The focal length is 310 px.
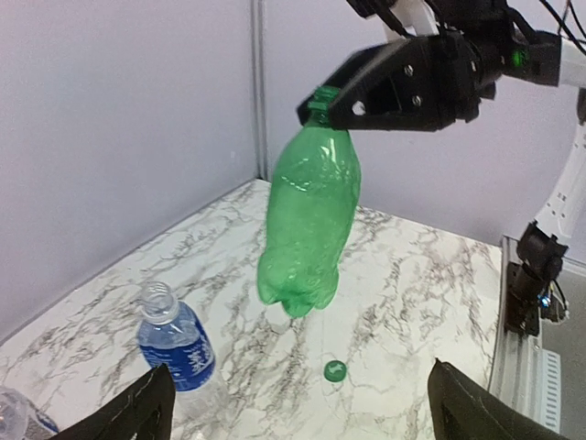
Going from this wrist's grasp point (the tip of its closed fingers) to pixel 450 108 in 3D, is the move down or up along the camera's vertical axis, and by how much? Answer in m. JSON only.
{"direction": "up", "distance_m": 0.134}

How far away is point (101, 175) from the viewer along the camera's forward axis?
52.3 cm

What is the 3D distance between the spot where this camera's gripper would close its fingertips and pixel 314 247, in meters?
0.116

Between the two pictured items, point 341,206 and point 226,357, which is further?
point 226,357

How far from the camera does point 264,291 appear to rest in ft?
0.733

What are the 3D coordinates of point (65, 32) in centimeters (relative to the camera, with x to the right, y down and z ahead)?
(-40.6, -33.6, 35.8)

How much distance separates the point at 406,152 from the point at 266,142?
1.401ft

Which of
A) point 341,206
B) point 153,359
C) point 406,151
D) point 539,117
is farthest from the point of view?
point 406,151

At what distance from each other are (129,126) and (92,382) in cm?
48.1

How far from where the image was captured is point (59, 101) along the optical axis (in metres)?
0.402

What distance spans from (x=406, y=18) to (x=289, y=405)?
41.7cm

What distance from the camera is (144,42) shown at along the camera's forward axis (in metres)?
0.502

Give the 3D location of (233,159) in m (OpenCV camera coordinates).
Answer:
(-0.185, -0.188, 0.857)

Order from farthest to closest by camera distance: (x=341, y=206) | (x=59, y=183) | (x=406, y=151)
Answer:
(x=406, y=151) → (x=59, y=183) → (x=341, y=206)

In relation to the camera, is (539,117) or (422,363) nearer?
(422,363)

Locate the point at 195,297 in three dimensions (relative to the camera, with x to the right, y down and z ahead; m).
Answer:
(-0.178, 0.123, 0.504)

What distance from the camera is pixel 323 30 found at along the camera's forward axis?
663 mm

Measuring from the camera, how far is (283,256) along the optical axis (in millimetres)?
206

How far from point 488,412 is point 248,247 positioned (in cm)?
58.9

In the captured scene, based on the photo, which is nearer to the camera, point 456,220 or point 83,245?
point 83,245

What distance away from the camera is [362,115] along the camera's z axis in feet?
0.604

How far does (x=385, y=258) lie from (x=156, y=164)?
53.3 cm

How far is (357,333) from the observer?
0.439 meters

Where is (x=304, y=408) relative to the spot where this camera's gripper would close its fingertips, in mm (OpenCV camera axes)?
(6, 172, 245)

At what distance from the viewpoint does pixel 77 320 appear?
1.435 ft

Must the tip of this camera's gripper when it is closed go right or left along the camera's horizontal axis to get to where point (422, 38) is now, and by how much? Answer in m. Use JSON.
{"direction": "right", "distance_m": 0.082}

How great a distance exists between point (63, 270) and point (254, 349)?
0.423 meters
